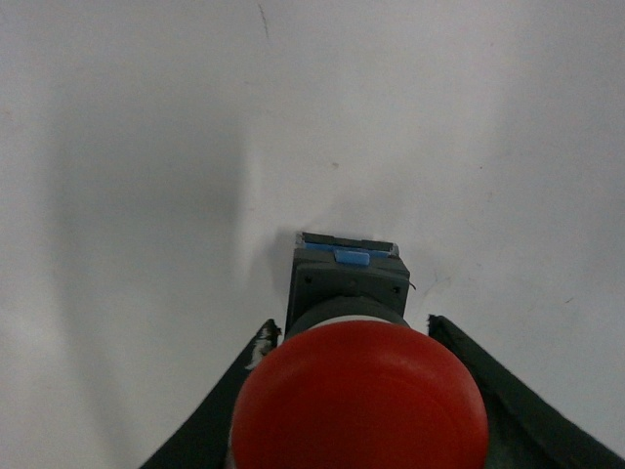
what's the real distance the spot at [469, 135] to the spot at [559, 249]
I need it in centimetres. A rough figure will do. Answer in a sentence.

As the crow flies, the spot at [469, 135] to the spot at [559, 249] is 5 cm.

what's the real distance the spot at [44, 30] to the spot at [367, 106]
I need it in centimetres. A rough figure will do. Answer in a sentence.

As the crow flies, the spot at [44, 30] to the spot at [367, 106] is 9 cm.

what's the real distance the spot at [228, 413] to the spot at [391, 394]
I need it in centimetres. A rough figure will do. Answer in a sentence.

As the crow flies, the spot at [228, 413] to the spot at [391, 394] is 3 cm.

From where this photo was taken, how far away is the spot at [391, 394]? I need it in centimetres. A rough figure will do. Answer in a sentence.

Along the camera's viewing axis, the spot at [391, 394] is 6 cm out.

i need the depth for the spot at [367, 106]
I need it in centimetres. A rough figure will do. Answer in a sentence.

From the lens, the spot at [367, 106] is about 11 cm away.

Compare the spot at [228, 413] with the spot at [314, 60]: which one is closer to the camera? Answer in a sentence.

Of the spot at [314, 60] and the spot at [228, 413], the one nearer the lens is the spot at [228, 413].

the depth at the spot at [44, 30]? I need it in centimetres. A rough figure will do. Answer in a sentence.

The camera sees the spot at [44, 30] at a depth of 11 cm.

